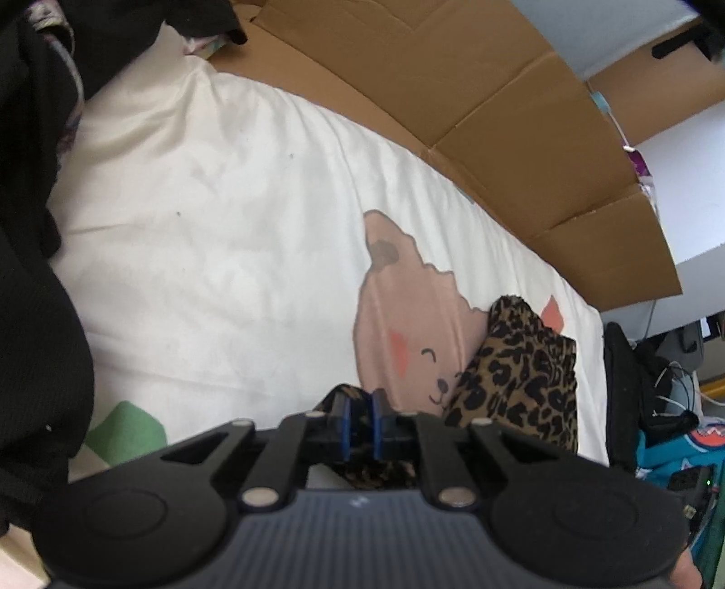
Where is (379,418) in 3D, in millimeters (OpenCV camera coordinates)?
(7, 33, 110)

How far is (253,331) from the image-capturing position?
18.0 cm

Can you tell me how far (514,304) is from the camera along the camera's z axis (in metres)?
0.29

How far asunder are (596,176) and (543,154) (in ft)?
0.28

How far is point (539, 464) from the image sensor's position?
67mm

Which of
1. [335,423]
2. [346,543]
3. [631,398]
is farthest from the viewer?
[631,398]

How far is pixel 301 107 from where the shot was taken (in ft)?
0.81

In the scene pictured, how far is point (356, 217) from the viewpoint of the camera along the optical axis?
0.806ft

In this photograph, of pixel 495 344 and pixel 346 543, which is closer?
pixel 346 543

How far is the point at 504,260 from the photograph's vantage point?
369mm

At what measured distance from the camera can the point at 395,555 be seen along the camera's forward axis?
4.6cm

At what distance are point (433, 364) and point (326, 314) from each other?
0.09 m

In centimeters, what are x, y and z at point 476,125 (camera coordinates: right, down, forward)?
(14.1, -23.4, 34.5)

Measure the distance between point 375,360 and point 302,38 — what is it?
382 mm

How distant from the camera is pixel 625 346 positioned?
1.768 feet

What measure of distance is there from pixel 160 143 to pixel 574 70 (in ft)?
1.50

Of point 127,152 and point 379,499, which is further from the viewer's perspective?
point 127,152

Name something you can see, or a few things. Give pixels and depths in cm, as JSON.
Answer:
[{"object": "bed cover", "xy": [217, 226], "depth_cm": 17.9}]
